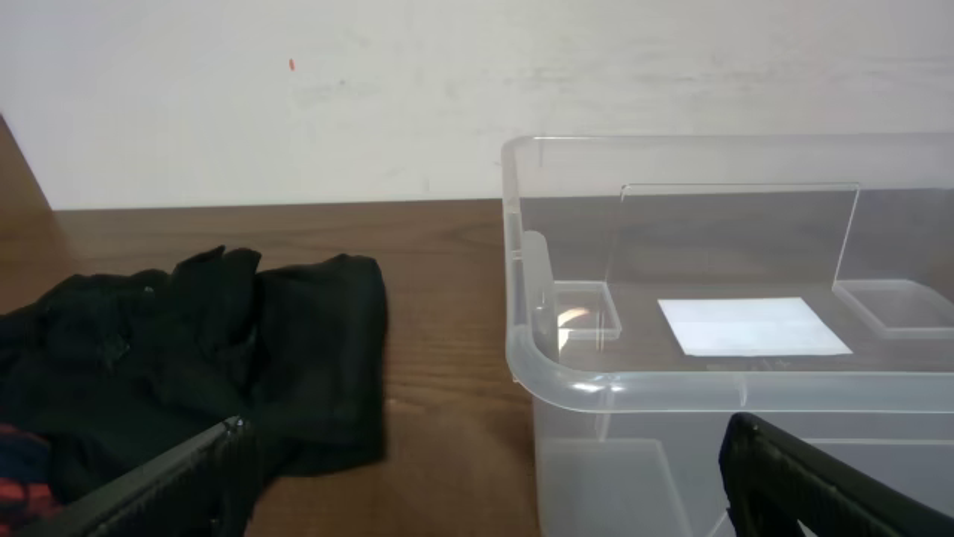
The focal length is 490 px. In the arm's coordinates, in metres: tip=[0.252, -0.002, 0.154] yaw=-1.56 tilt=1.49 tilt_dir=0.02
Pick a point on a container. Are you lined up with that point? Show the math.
Container: at (731, 263)
Spot straight below the gripper: below the image
Error right in the image ≈ 0.215 m
Error up in the image ≈ 0.300 m
Image right, in the arm's axes = (cos(yaw), sin(yaw)) = (cos(-1.56), sin(-1.56)) = (0.011, -1.000)
Image up, in the arm's axes = (-sin(yaw), cos(yaw)) = (1.000, 0.011)
Move = error right × image right + error up × image up = 0.215 × (0.011, -1.000) + 0.300 × (1.000, 0.011) = (0.302, -0.212) m
New position = tip + move = (0.252, -0.002) + (0.302, -0.212) = (0.554, -0.214) m
Length of the move = √(0.302² + (-0.212)²) = 0.369 m
Lined up (within 0.02 m)? 0.369 ≥ 0.02, so no
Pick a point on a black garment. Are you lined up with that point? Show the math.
Black garment: at (151, 352)
Spot straight below the gripper: below the image
Error right in the image ≈ -0.197 m
Error up in the image ≈ 0.155 m
Image right, in the arm's axes = (cos(yaw), sin(yaw)) = (cos(-1.56), sin(-1.56)) = (0.011, -1.000)
Image up, in the arm's axes = (-sin(yaw), cos(yaw)) = (1.000, 0.011)
Move = error right × image right + error up × image up = -0.197 × (0.011, -1.000) + 0.155 × (1.000, 0.011) = (0.153, 0.199) m
New position = tip + move = (0.252, -0.002) + (0.153, 0.199) = (0.405, 0.197) m
Length of the move = √(0.153² + 0.199²) = 0.251 m
Lined up (within 0.02 m)? 0.251 ≥ 0.02, so no
